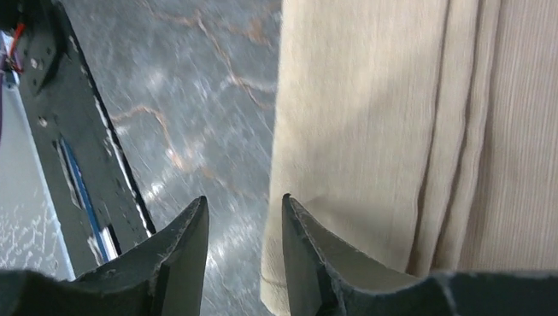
**Does point (208,137) lie beyond 90mm of the camera? (Y/N)**
Y

**Point (178,137) vs point (358,221): is the first one nearer the camera? (Y/N)**
N

**Estimate the camera's range to point (194,257). Give it in millimeters.**
104mm

**how far away is point (305,248) from the camera in this shot
Give it in millimeters.**
93mm

**What distance separates point (553,23) from point (194,257)? Give it in millimeters.**
127mm

**What's the range from the camera to point (443,137)? Give it in millimeters.**
134mm

**Give me the depth of point (553,23). Give it in millimeters.**
118mm

